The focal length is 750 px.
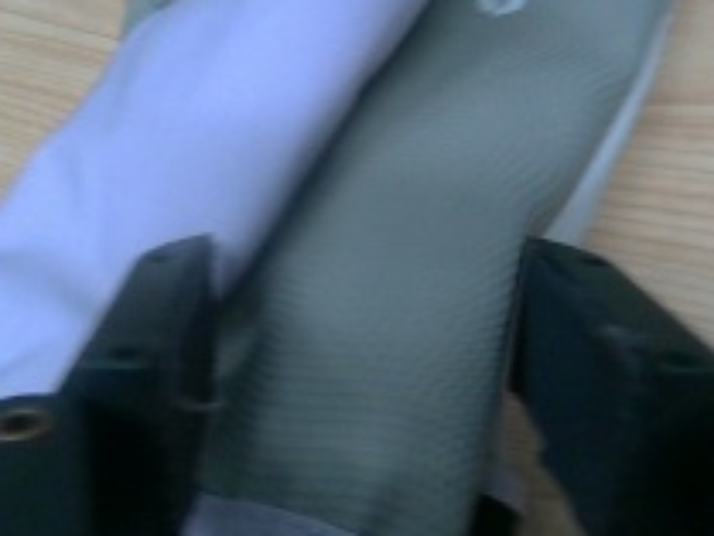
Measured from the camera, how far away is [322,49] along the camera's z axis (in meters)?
0.100

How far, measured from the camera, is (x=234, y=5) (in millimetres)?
99

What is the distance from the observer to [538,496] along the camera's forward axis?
0.361 ft

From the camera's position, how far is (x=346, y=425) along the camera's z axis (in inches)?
3.12

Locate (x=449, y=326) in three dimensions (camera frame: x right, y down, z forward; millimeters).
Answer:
(10, 7, 87)

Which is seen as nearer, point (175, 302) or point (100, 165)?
point (175, 302)

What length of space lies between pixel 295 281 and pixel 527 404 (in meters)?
0.033

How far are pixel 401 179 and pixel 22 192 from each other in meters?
0.060

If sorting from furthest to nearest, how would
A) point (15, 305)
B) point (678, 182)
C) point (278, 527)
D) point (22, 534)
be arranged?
point (678, 182)
point (15, 305)
point (278, 527)
point (22, 534)

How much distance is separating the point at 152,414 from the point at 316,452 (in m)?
0.019

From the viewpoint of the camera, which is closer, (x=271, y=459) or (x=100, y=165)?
(x=271, y=459)

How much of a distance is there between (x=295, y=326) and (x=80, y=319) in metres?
0.029

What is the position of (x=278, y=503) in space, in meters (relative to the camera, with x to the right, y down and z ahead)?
(-0.008, 0.024, 0.075)

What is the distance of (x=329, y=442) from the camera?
0.078 metres

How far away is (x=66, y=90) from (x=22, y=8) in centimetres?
4.0

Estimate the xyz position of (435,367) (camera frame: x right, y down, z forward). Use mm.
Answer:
(8, 11, 83)

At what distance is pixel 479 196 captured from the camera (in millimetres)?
97

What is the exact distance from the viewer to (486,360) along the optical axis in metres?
0.087

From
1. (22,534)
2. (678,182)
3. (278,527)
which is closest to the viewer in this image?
(22,534)

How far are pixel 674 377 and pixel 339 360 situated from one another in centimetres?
3.4

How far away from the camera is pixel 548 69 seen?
128 millimetres

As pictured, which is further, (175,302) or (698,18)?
(698,18)

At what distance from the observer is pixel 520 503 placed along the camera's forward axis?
0.108m
